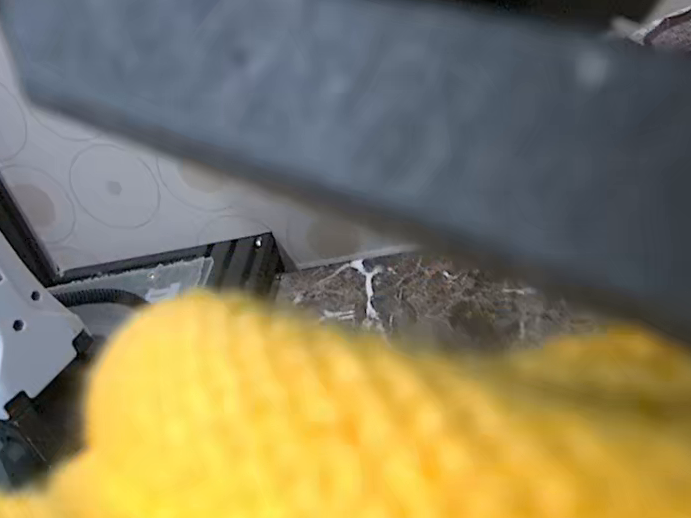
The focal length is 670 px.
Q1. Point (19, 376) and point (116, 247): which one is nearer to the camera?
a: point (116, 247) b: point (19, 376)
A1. b

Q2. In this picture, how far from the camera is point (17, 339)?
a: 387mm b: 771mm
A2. a

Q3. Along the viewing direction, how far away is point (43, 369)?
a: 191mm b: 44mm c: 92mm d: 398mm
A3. d

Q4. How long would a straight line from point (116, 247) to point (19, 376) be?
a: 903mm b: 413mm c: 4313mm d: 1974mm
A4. b

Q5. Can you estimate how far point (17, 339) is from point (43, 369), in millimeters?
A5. 23mm

